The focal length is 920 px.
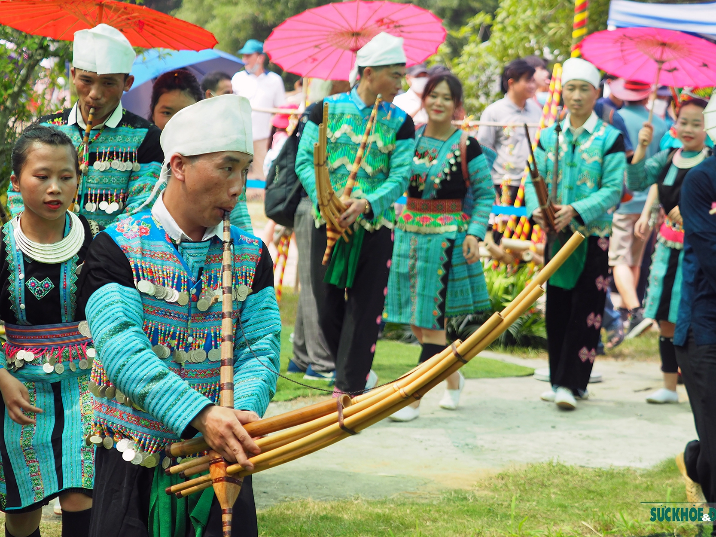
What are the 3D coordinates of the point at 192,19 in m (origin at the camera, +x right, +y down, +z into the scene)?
(-3.29, -4.95, 18.39)

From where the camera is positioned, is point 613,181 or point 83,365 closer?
point 83,365

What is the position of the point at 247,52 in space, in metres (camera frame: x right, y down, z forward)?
(-1.62, -3.16, 13.48)

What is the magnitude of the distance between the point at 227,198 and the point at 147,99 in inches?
350

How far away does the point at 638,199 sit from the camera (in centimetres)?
1038

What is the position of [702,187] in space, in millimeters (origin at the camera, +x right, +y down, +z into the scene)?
(1524, -357, 4061)

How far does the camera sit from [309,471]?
16.1 feet

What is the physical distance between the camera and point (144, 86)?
11.0 m

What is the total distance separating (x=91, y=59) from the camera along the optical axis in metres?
4.08

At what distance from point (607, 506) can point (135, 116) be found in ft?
9.55

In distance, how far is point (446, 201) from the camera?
6.19 meters

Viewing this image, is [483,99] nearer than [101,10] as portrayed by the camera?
No

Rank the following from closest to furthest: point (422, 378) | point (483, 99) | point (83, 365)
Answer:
point (422, 378), point (83, 365), point (483, 99)

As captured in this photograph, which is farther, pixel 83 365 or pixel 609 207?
pixel 609 207

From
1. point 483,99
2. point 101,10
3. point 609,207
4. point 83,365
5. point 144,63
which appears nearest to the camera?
point 83,365

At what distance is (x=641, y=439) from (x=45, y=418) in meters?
3.95

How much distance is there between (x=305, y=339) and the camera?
706 cm

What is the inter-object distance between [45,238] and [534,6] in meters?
11.9

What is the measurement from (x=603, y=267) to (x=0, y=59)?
165 inches

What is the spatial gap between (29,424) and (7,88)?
3.08 metres

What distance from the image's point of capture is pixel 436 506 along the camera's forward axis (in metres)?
4.34

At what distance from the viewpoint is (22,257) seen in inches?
129

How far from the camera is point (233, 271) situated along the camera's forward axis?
2.54m
